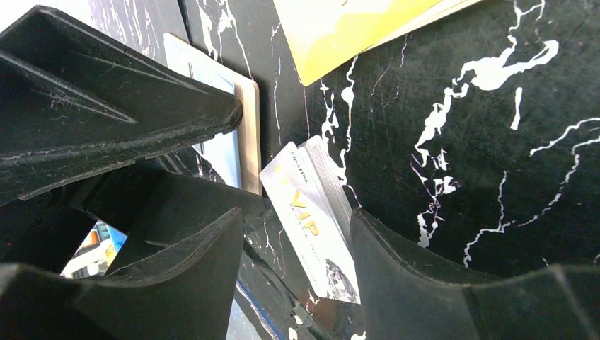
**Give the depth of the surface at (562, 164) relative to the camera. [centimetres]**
About 7.9 cm

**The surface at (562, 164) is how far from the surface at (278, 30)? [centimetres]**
About 12.9 cm

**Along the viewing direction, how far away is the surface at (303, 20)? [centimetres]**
About 12.1 cm

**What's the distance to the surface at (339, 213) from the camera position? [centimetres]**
About 15.2 cm

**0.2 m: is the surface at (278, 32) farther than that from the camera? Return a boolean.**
False

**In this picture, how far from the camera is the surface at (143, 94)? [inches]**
About 4.4 in

